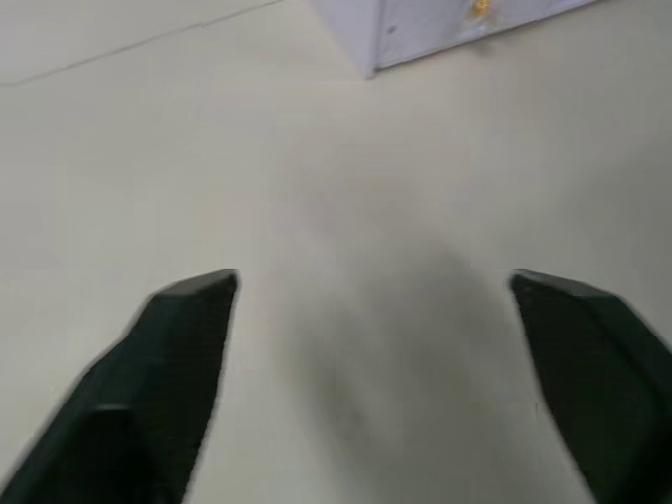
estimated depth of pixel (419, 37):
26.6 cm
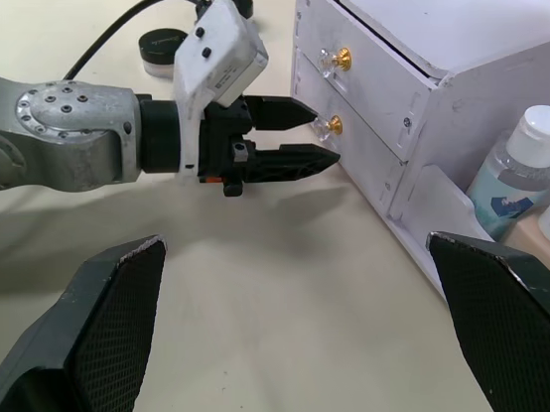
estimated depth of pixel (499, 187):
19.6 cm
